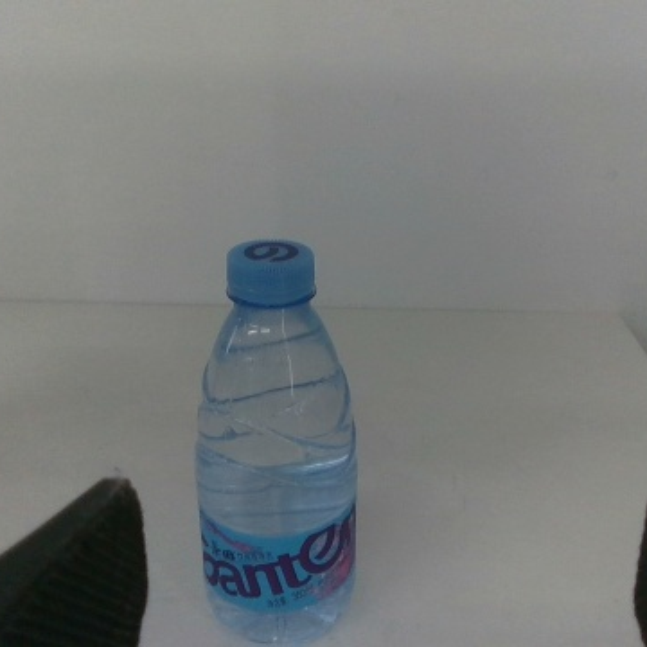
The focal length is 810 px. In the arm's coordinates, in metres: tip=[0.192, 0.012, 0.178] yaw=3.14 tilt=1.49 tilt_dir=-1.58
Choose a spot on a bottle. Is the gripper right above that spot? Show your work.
Bottle: pixel (275, 460)
Where the gripper would land: below the picture
Offset right in the picture ≈ -0.030 m
Offset up in the picture ≈ 0.168 m
Picture right, in the arm's axes = (cos(yaw), sin(yaw)) = (cos(3.14), sin(3.14)) = (-1.000, 0.002)
Picture up, in the arm's axes = (-sin(yaw), cos(yaw)) = (-0.002, -1.000)
Move = offset right × picture right + offset up × picture up = -0.030 × (-1.000, 0.002) + 0.168 × (-0.002, -1.000) = (0.030, -0.168) m
New position = tip + move = (0.192, 0.012) + (0.030, -0.168) = (0.222, -0.156) m
Length of the move = √(0.030² + (-0.168)²) = 0.171 m
Lined up (within 0.02 m)? 0.171 ≥ 0.02, so no
